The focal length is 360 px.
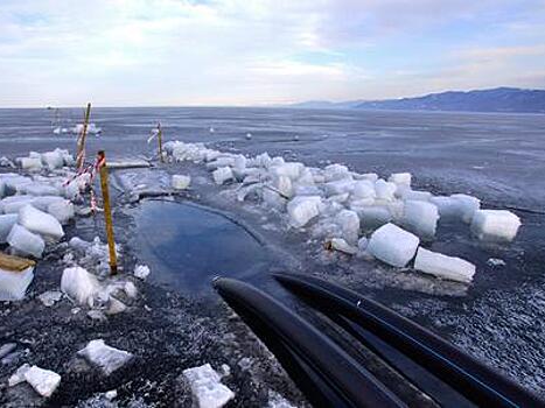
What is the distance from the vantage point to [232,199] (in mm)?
7325

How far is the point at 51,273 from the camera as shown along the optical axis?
12.5 ft

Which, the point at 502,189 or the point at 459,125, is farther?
the point at 459,125

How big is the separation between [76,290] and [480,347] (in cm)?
348

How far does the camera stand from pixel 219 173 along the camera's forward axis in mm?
8708

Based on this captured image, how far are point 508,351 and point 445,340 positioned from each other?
27.9 inches

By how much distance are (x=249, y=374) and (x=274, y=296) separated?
117cm

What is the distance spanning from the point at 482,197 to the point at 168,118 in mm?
52053

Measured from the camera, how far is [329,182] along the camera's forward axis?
7854 millimetres

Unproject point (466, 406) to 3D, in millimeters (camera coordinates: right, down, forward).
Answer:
(1208, 1279, 2443)

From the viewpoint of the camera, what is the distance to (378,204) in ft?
19.8

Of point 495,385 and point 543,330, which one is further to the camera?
point 543,330

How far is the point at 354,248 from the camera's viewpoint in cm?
484

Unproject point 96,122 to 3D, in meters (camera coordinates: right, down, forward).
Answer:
(-19.27, -8.86, 37.85)

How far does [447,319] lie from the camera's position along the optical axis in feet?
11.1

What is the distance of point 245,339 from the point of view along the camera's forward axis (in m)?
2.90

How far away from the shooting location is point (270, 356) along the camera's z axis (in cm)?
271

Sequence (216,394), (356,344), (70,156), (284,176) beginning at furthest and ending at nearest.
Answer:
1. (70,156)
2. (284,176)
3. (356,344)
4. (216,394)

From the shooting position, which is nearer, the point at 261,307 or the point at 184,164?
the point at 261,307

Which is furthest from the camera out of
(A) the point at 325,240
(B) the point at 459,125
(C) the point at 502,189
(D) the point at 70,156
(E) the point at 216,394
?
(B) the point at 459,125

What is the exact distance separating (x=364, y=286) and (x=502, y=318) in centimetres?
118

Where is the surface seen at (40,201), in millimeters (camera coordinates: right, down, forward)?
(-3670, -47, 5383)

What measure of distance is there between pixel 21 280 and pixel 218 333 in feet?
6.70
